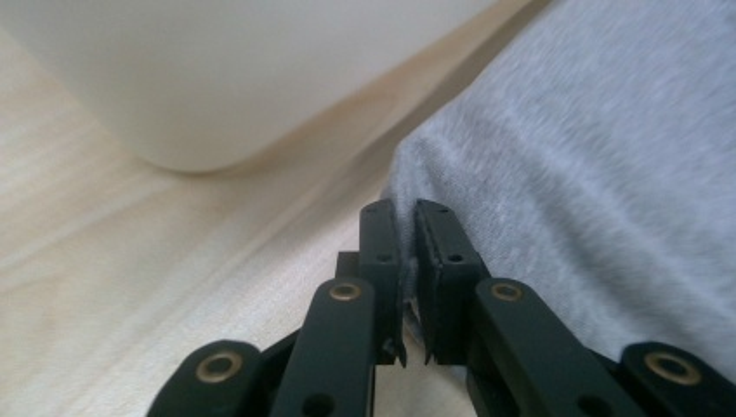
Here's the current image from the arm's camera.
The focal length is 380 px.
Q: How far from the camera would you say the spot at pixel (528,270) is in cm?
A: 11.0 cm
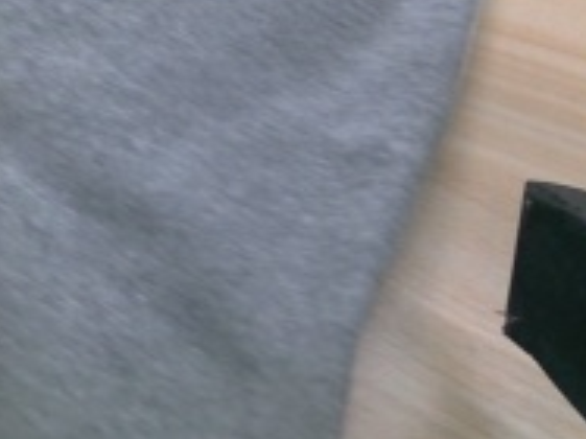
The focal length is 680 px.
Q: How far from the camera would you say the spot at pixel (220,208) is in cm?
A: 13.7 cm
